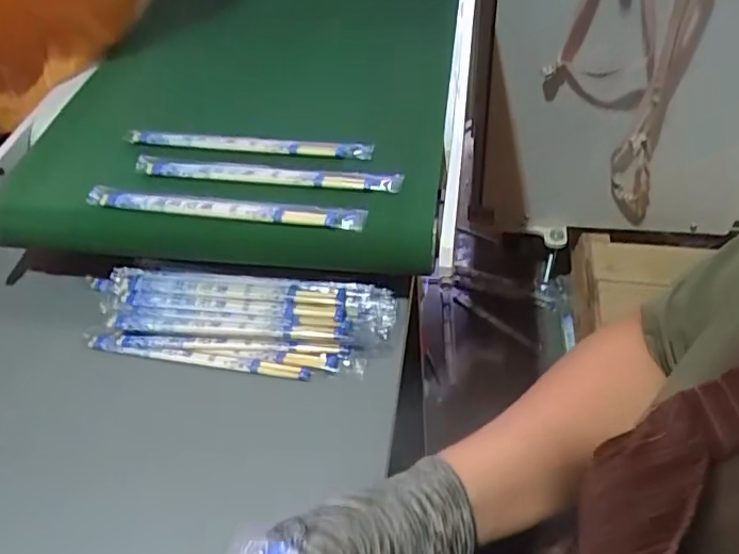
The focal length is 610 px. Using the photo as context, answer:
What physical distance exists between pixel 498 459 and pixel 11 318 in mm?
433

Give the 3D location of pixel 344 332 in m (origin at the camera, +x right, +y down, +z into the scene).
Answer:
(-0.019, 0.044, 0.474)

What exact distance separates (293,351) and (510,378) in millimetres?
696

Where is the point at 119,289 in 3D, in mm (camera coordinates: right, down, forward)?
(-217, 11, 528)

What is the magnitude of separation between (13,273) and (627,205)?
943 millimetres

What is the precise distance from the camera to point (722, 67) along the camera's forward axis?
88.4cm

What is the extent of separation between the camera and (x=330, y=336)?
475 mm

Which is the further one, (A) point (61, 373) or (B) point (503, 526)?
(A) point (61, 373)

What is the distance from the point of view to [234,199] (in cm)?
48.9

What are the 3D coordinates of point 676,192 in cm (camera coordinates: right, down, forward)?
(52.3, -14.4, 103.6)

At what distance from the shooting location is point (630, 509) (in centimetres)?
26.4

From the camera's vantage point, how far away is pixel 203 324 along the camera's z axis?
48.8 cm

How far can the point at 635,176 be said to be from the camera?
1011 mm

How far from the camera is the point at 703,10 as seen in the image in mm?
794

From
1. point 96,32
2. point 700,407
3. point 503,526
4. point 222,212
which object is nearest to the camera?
point 700,407

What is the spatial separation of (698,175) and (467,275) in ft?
1.437

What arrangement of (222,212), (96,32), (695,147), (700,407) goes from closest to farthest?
(700,407) < (222,212) < (96,32) < (695,147)

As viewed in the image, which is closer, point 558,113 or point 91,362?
point 91,362

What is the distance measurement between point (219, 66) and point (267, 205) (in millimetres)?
190

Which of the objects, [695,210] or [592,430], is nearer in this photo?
[592,430]

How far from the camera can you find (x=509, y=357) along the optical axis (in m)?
1.102

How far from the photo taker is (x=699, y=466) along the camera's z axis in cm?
24.4

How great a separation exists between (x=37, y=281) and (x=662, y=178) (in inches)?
36.58
